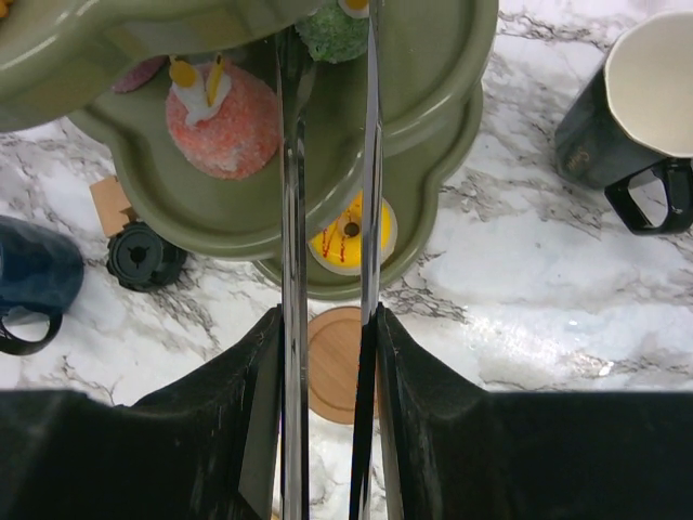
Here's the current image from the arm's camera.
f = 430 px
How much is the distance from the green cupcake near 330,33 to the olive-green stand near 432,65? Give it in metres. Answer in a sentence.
The actual distance between the green cupcake near 330,33 and the olive-green stand near 432,65 is close to 0.05 meters.
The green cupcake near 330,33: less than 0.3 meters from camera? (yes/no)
Yes
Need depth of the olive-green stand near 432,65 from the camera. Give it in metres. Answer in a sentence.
The olive-green stand near 432,65 sits 0.20 meters from the camera.
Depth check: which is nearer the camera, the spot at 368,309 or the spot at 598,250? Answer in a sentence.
When the spot at 368,309 and the spot at 598,250 are compared by distance to the camera, the closer is the spot at 368,309.
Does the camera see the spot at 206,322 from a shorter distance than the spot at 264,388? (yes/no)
No
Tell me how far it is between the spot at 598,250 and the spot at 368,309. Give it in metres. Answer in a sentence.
The segment joining the spot at 598,250 and the spot at 368,309 has a length of 0.26 meters.
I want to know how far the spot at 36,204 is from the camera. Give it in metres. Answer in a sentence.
From the viewpoint of this photo, the spot at 36,204 is 0.38 meters away.
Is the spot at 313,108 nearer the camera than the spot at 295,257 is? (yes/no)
No
